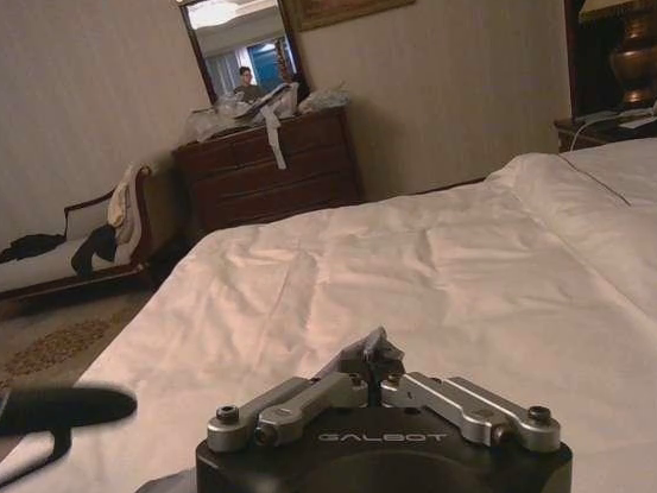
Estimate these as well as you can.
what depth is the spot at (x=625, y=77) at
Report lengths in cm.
205.5 centimetres.
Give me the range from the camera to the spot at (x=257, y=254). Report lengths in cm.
144.2 centimetres.
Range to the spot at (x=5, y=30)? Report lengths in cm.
340.8 centimetres.
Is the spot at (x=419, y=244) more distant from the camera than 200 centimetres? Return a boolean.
False
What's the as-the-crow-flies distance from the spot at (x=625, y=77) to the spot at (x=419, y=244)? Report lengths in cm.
159.4 centimetres.
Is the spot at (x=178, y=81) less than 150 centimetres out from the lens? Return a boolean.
False
